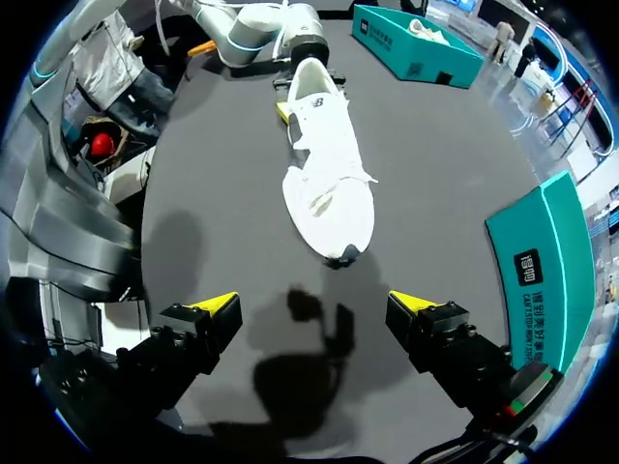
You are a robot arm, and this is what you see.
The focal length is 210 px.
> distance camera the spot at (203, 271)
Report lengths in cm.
26.5cm.
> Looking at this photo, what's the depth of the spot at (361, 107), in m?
0.359m.
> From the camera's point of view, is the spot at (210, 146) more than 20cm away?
Yes.
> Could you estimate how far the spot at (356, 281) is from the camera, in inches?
10.1in.
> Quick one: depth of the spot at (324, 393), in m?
0.204m.
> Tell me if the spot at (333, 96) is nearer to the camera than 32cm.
Yes.
